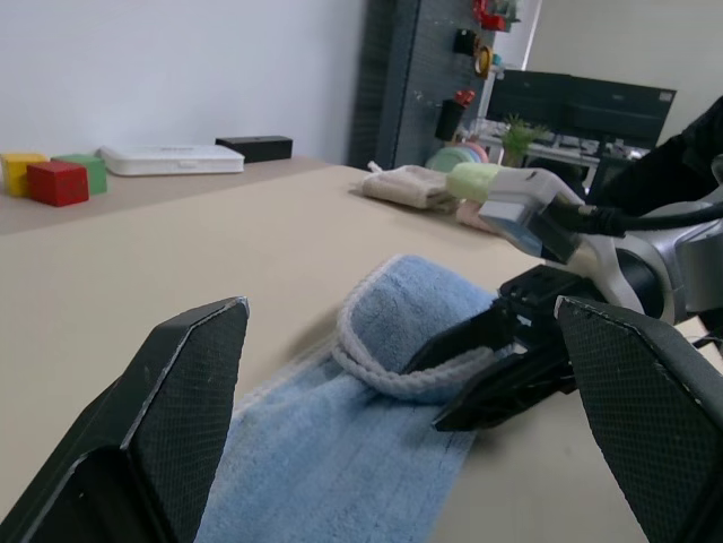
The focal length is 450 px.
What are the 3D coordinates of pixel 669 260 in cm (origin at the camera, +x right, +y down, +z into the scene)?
(15.6, -0.8, 22.4)

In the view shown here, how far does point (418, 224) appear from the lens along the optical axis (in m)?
0.611

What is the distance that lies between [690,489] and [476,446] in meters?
0.177

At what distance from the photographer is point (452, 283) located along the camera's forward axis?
32.2 centimetres

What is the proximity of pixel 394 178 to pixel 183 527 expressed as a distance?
2.177ft

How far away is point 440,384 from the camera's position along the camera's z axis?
24.1cm

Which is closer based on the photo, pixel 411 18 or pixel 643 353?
pixel 643 353

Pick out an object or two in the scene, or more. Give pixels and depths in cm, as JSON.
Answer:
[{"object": "white hem", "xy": [373, 368], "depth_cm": 24.8}]

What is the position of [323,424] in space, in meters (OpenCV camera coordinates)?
(-0.018, 0.069, 0.208)

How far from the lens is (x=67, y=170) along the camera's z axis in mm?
470

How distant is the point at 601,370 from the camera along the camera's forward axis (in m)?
0.084

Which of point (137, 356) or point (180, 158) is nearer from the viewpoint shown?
point (137, 356)

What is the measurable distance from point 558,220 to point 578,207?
10 millimetres

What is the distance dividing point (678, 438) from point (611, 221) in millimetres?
151

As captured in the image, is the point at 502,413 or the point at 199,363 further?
the point at 502,413

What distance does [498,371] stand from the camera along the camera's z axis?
0.224 m

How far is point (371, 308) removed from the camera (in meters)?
0.284

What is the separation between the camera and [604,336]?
0.271 ft
